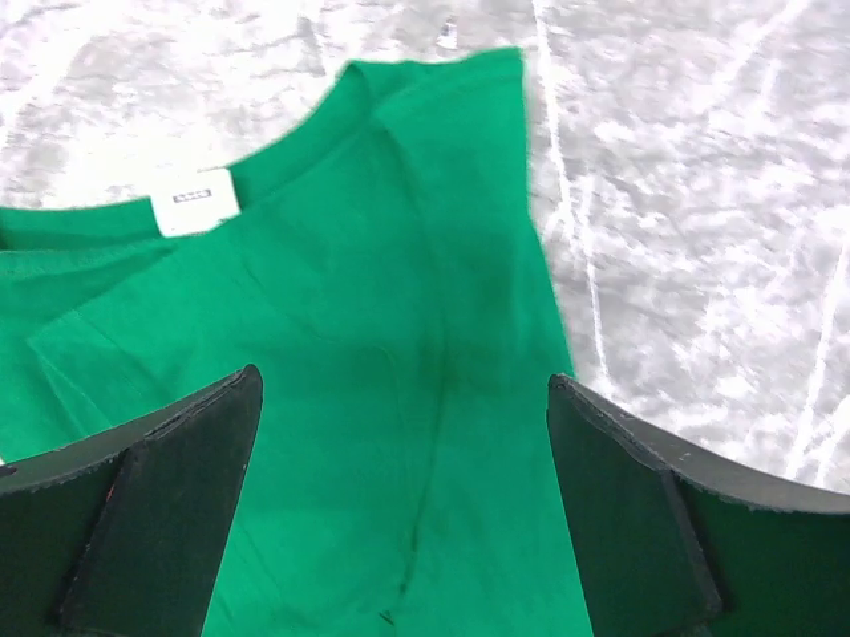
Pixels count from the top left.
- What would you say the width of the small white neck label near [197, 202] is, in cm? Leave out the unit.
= 3.3
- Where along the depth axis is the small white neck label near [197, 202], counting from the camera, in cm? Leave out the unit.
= 21.0
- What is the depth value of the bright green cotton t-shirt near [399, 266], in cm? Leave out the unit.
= 22.7
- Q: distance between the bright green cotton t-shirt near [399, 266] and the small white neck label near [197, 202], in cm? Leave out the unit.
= 8.7
